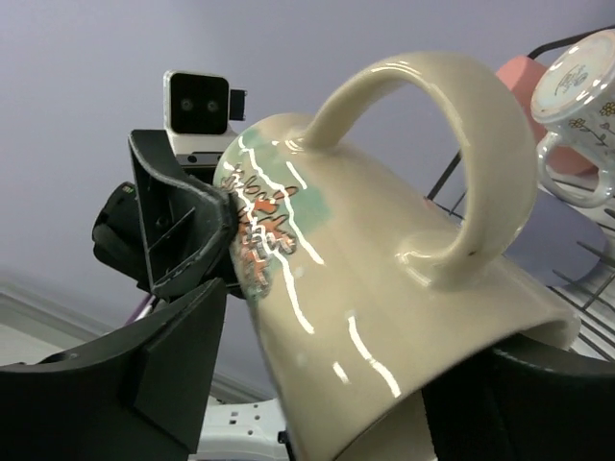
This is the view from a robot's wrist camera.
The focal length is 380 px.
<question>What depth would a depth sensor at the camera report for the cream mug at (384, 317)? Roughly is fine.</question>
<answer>Around 9cm.</answer>
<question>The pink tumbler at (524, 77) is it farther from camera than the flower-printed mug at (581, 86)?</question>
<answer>Yes.</answer>
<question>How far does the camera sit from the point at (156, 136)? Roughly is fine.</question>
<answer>Around 22cm.</answer>
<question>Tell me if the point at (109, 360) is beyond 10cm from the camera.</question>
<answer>No.</answer>
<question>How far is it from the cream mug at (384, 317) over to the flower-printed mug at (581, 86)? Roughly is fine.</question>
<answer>Around 31cm.</answer>
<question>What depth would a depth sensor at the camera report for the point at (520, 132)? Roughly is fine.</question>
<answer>Around 8cm.</answer>
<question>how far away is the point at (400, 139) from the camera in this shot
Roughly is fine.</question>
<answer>Around 60cm.</answer>
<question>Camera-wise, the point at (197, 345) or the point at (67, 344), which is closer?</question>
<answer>The point at (197, 345).</answer>
